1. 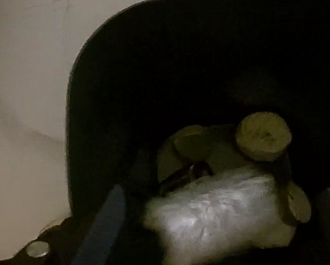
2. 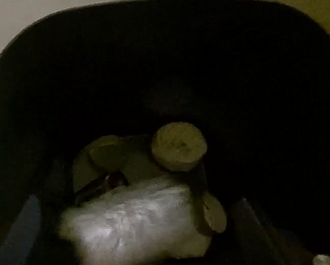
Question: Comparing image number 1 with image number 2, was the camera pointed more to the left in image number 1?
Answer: yes

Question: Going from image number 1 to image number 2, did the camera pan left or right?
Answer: right

